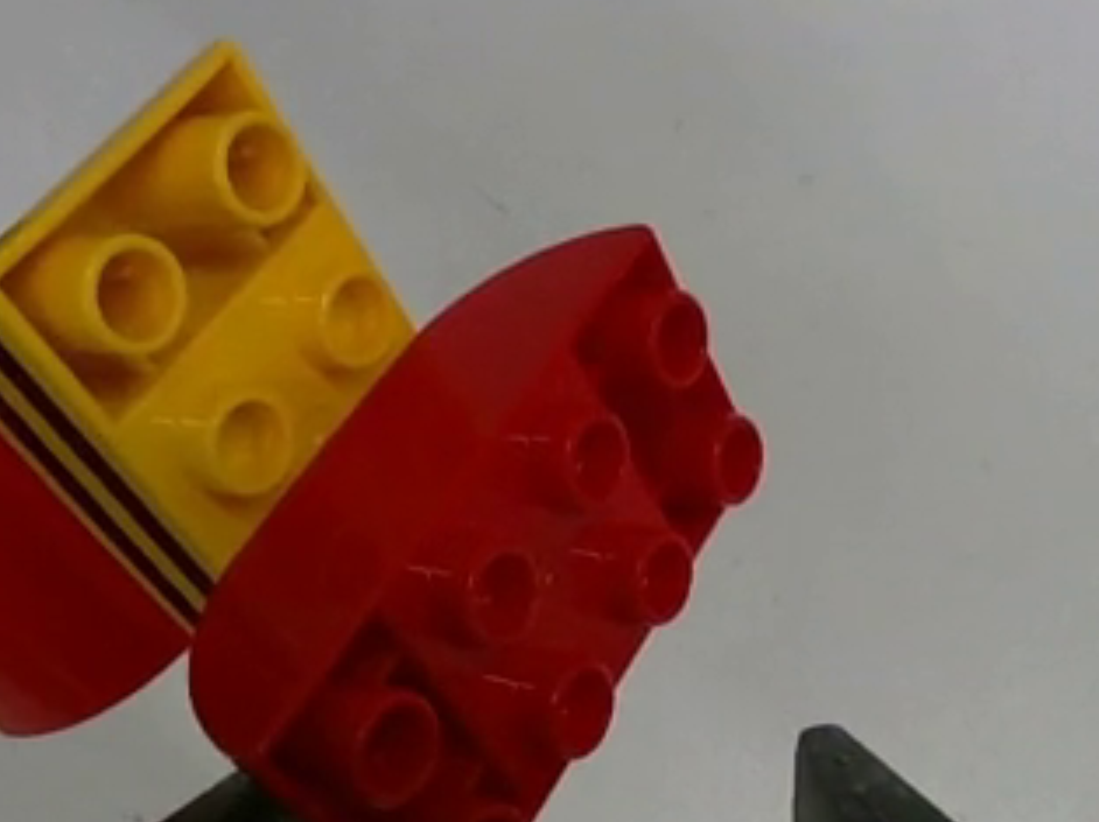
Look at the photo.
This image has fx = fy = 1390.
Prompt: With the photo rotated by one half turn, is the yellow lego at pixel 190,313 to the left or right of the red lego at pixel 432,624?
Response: right

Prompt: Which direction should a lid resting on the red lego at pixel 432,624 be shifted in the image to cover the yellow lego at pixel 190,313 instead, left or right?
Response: left

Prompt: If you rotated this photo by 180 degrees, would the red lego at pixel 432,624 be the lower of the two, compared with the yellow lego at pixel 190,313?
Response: no

